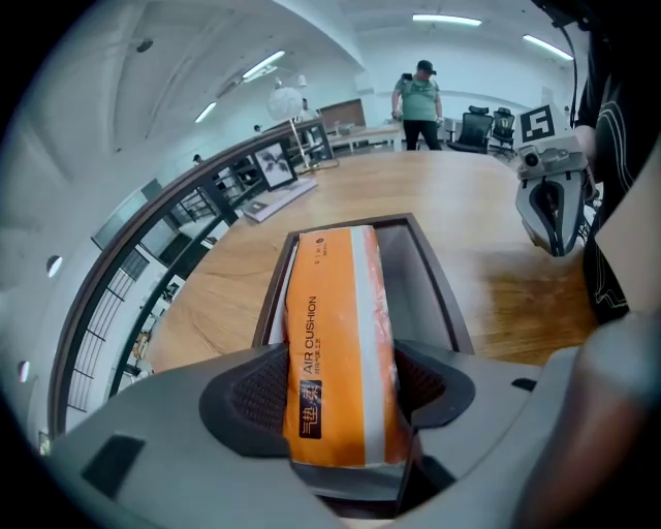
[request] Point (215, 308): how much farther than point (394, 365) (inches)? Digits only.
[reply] 7
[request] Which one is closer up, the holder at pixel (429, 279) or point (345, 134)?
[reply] holder at pixel (429, 279)
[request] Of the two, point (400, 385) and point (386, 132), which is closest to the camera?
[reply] point (400, 385)
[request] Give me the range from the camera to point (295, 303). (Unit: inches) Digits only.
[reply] 4
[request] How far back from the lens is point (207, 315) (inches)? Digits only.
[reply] 10
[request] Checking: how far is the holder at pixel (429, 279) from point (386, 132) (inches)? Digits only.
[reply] 77
